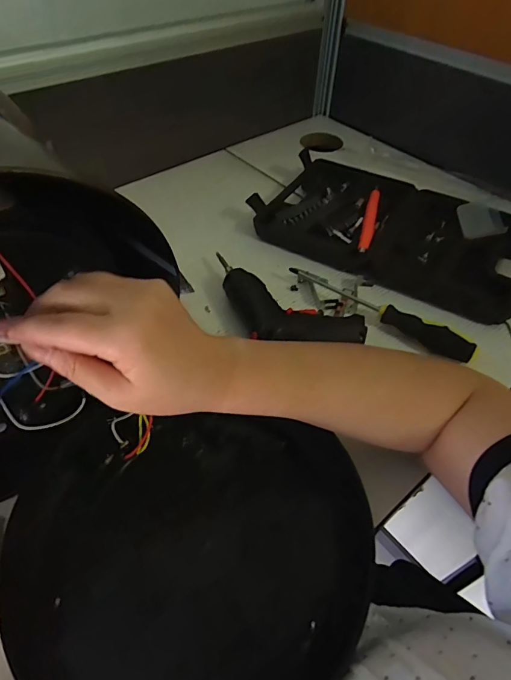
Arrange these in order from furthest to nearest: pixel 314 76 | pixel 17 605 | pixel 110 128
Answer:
1. pixel 314 76
2. pixel 110 128
3. pixel 17 605

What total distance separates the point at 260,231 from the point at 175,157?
1.288 ft

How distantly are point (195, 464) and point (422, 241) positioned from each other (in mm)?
428

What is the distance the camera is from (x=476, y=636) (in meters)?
0.243

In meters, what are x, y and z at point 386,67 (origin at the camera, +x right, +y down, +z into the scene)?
(0.246, -0.511, 0.778)

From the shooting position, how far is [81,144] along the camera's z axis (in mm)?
735

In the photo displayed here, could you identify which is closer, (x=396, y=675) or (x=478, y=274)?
(x=396, y=675)

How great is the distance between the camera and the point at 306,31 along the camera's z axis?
0.751m

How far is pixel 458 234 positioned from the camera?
580mm

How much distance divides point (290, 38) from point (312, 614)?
0.876 meters

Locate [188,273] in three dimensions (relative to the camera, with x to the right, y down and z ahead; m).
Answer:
(-0.087, -0.087, 0.540)

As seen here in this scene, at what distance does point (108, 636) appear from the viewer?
0.902ft

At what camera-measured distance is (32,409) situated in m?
0.330

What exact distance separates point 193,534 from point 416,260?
428mm

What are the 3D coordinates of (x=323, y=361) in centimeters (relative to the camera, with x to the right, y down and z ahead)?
(4.9, 1.5, 29.6)

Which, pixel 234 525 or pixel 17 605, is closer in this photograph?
pixel 17 605

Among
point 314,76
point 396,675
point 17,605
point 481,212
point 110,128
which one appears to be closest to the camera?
point 396,675

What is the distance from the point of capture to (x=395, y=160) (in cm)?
71.3

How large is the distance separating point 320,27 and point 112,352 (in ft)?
2.624

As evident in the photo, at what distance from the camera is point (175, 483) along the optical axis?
351 mm

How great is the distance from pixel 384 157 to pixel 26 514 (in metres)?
0.727

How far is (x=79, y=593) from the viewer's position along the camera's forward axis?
0.289 metres

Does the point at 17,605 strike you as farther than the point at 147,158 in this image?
No
